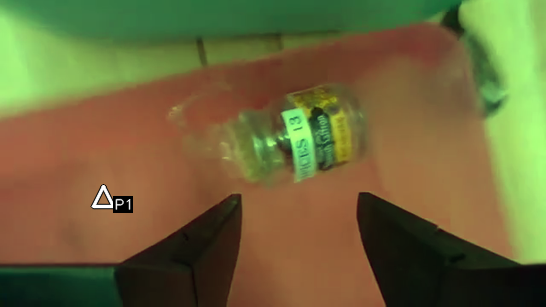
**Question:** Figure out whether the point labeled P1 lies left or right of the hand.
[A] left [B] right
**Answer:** [A]

